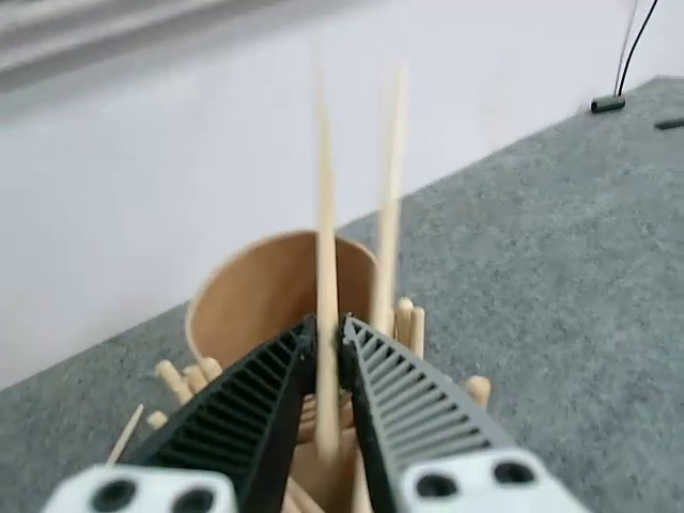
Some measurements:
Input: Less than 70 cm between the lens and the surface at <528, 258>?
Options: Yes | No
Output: Yes
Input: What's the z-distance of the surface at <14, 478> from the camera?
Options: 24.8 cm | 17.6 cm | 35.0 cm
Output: 35.0 cm
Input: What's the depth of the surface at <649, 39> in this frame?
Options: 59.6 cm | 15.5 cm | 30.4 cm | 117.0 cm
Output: 59.6 cm
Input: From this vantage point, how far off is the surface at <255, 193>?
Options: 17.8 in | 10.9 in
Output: 17.8 in
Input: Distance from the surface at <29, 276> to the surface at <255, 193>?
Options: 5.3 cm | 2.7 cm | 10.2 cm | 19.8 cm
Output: 19.8 cm
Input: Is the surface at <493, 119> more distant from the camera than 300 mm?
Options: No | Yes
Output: Yes
